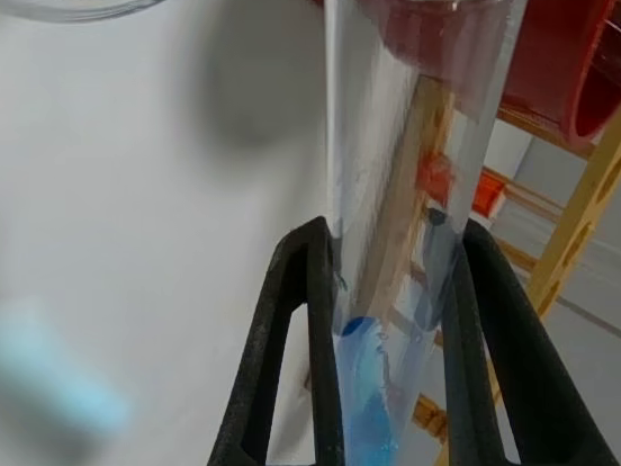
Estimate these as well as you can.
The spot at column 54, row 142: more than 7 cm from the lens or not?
yep

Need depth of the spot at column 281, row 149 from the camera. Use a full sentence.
From where the picture was taken, the spot at column 281, row 149 is about 25.1 cm away.

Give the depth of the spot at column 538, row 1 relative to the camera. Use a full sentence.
The distance from the camera to the spot at column 538, row 1 is 15.9 cm.

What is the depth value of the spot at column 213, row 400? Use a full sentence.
Relative to the camera, the spot at column 213, row 400 sits at a depth of 30.2 cm.

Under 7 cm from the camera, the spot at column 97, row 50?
nope

